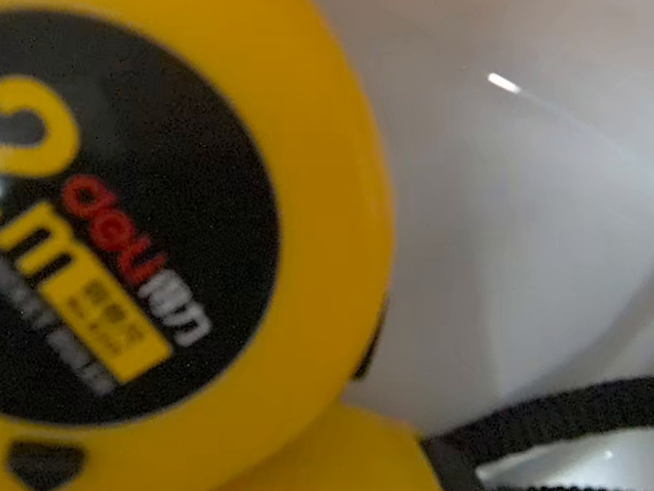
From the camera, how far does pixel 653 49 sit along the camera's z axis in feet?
0.273

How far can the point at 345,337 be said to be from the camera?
0.061 m

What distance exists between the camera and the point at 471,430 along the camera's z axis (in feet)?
0.342

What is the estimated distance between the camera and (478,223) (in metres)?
0.090

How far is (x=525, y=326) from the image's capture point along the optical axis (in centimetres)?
9.9

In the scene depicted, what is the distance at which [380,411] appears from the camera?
10.1cm

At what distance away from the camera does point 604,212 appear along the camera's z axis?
92 mm

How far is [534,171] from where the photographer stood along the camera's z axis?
8.7 cm
